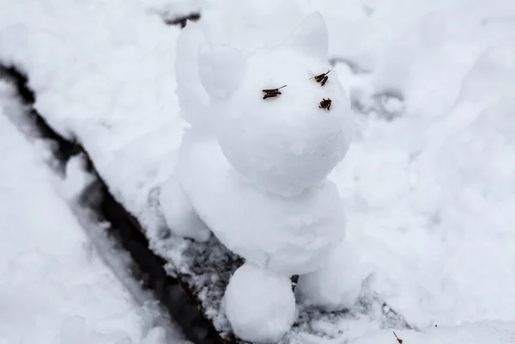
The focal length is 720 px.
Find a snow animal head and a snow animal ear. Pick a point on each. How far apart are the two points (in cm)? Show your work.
Snow animal head: pixel (281, 119), depth ≈ 53.1 cm
Snow animal ear: pixel (221, 69), depth ≈ 55.1 cm
Offset in the image plane ≈ 6.0 cm
Depth offset = 55.1 − 53.1 = 2.0 cm
Total distance = √(offset in the image plane² + depth offset²) = √(6.0² + 2.0²) = 6.3 cm
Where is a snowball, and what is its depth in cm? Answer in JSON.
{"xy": [260, 211], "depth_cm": 60.1}
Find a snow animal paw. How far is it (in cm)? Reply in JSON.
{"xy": [333, 281], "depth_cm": 66.1}
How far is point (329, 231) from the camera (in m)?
0.615
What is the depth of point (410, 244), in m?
0.805
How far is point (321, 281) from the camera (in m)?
0.660
